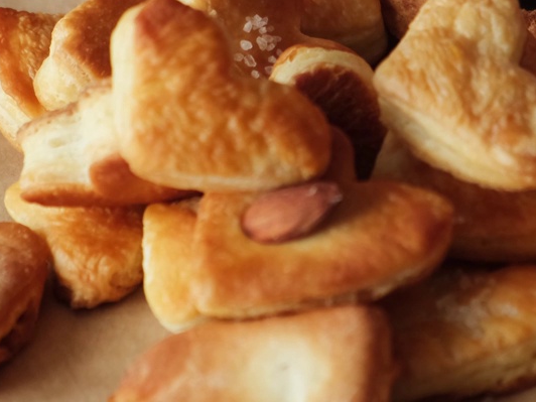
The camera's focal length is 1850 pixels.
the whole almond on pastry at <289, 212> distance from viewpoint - 31.1 cm.
